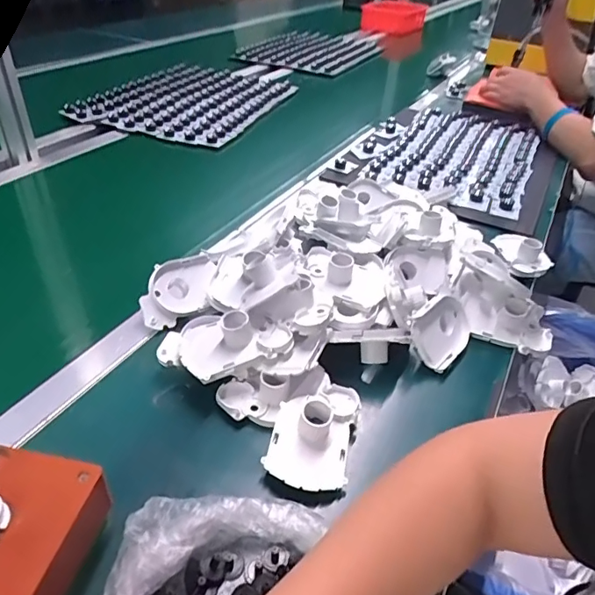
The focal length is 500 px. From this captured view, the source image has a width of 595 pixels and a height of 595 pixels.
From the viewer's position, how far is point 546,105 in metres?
1.13

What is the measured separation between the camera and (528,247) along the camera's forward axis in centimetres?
66.3

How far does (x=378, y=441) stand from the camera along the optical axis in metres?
0.46

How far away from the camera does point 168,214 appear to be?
101.8cm

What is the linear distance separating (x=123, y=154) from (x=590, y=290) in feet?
3.60

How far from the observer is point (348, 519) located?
292 mm

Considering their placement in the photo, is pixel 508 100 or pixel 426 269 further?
pixel 508 100

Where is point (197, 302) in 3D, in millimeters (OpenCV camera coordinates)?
(-112, 5, 558)

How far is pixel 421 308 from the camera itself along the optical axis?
0.52 m

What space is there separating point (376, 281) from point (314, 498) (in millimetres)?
244

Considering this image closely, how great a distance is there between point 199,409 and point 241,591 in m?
0.16

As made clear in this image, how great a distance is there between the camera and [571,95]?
1.22 meters

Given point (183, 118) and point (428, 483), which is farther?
point (183, 118)

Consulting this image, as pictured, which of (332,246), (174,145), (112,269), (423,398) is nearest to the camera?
(423,398)

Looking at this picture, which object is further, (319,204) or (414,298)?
(319,204)

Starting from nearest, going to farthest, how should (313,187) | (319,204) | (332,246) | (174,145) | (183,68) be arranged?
(332,246) → (319,204) → (313,187) → (174,145) → (183,68)

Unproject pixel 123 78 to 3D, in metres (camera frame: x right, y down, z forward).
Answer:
(-0.391, -0.491, 1.112)

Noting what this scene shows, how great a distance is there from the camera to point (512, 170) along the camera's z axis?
879 mm

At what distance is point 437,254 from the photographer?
2.039ft

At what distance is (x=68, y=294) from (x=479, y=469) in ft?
3.08

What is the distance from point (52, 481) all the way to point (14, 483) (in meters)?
0.02

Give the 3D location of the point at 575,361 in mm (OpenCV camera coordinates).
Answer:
(466, 107, 831)

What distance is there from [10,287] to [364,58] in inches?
43.82
